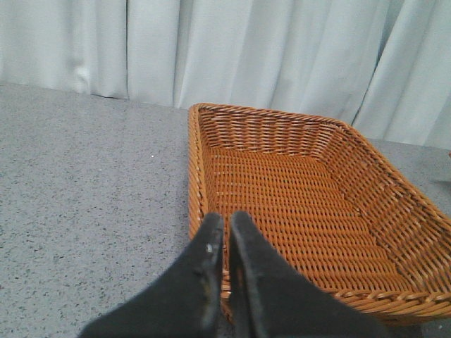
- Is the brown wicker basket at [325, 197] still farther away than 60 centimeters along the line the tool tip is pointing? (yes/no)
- no
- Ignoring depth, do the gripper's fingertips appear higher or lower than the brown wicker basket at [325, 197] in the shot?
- lower
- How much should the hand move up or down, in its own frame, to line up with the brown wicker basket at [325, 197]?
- down by 12.8 centimeters
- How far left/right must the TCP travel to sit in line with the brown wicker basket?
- right by 12.6 centimeters
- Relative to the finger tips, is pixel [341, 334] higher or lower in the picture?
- lower
